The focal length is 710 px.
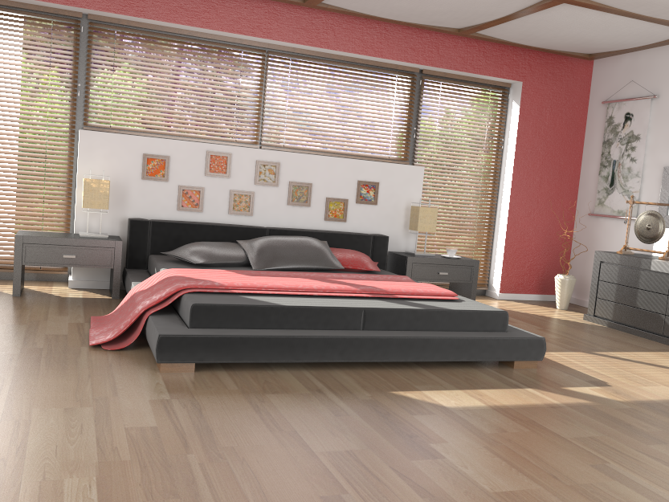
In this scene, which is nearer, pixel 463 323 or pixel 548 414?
pixel 548 414

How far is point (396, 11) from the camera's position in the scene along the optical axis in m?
5.51

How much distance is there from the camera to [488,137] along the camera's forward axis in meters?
6.97

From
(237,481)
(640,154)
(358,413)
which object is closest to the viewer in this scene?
(237,481)

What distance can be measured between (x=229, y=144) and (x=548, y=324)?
3.02 metres

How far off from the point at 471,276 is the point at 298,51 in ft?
8.03

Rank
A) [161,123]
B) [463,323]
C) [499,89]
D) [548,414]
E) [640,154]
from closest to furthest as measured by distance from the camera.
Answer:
[548,414]
[463,323]
[161,123]
[640,154]
[499,89]

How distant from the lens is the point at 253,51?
19.8 feet

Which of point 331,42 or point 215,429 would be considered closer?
point 215,429

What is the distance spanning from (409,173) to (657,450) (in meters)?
3.89

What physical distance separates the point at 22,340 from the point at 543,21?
4285 millimetres

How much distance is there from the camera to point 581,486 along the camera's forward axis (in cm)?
239

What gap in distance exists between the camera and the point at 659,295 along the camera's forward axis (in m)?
5.33

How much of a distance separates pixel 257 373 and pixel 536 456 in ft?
4.67

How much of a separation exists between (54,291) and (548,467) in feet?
13.0

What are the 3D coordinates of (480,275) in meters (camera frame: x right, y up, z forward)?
(1.45, -0.25, 7.04)

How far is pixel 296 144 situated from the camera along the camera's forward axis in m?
6.25

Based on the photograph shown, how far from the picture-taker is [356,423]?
2.86 m

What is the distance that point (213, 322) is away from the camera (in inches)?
140

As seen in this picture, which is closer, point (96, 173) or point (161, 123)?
point (96, 173)

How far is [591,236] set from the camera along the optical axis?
6.90 meters

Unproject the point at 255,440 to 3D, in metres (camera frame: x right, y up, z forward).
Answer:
(-0.28, -0.69, 2.58)

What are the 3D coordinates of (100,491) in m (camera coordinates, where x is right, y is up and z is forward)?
(-0.68, -0.70, 2.08)
